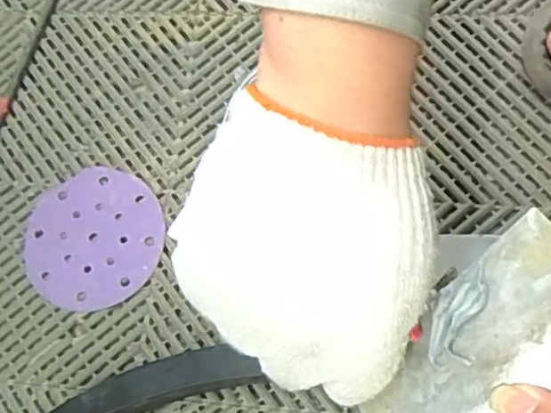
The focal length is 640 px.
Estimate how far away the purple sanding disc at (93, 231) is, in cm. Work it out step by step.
Edge pixels: (93, 166), (93, 311)
True span ≈ 14.4 cm
Span in pixels = 311 - 166 = 145 px
Distance = focal length × true span / span in pixels = 640 × 14.4 / 145 = 63.6 cm
